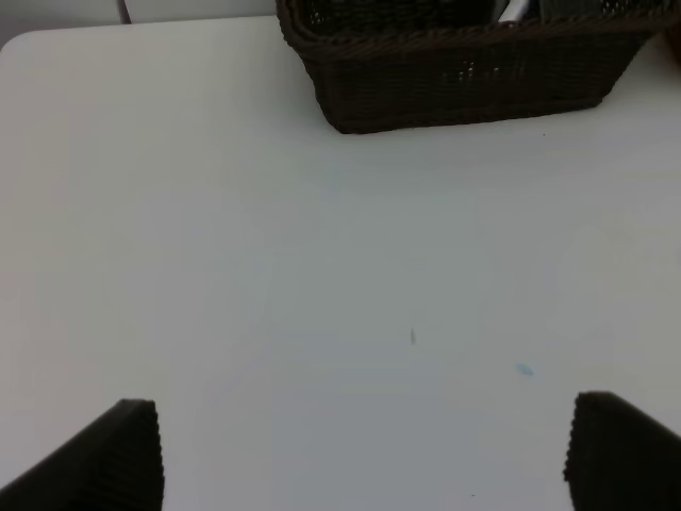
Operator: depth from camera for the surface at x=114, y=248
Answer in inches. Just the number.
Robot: 18.4
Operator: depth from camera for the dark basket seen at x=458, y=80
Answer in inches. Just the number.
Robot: 19.4
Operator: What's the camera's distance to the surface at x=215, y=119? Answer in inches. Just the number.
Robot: 21.6
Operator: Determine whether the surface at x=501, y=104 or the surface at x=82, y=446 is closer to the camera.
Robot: surface at x=82, y=446
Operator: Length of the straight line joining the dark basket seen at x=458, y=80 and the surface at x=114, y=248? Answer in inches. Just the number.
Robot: 11.2
